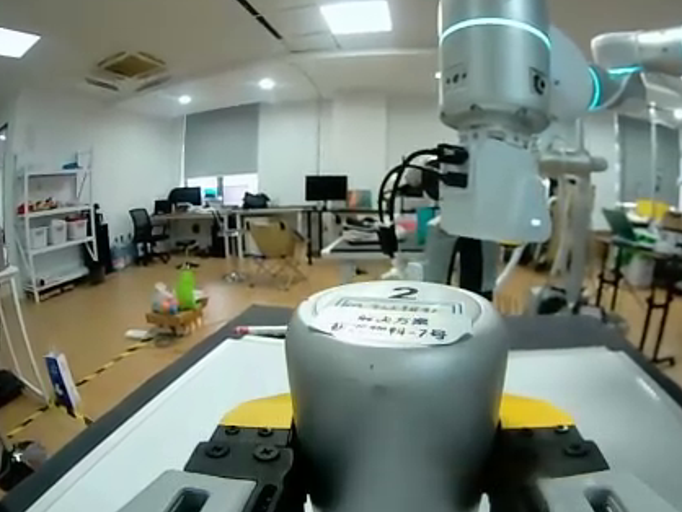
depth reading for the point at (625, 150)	341 cm
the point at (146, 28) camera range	235 cm
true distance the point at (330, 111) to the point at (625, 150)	440 cm
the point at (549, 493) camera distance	5 cm
